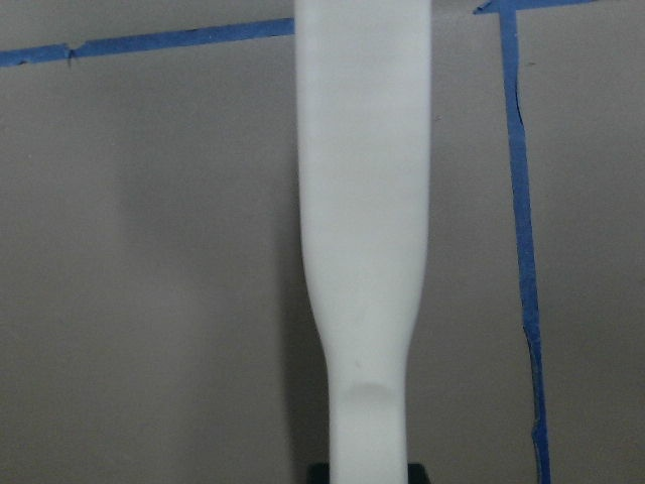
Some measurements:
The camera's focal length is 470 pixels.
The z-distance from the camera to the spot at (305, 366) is 29 cm.
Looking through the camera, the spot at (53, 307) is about 29 cm away.
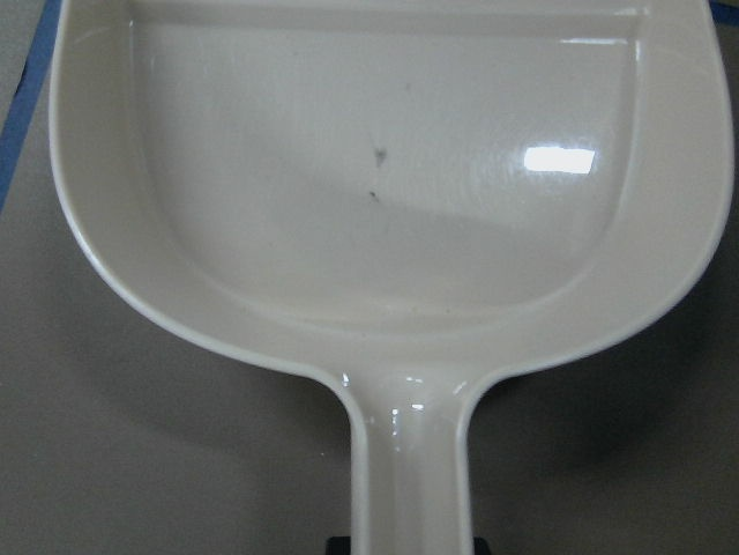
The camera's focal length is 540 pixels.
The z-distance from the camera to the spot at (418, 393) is 15 cm.
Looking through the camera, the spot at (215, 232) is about 20 cm away.
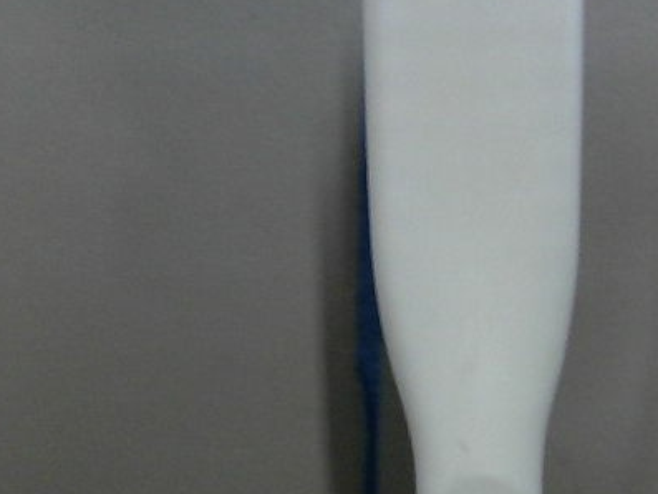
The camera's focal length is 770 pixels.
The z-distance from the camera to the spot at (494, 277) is 12 cm.
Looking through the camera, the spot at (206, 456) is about 29 cm away.
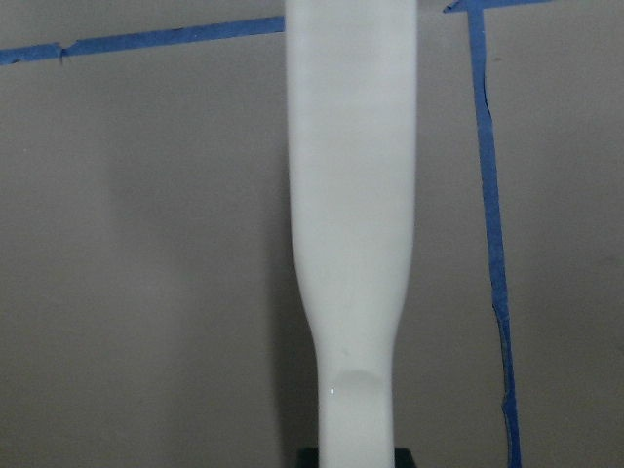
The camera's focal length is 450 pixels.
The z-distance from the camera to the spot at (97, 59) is 29 cm.
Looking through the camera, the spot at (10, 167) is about 30 cm away.
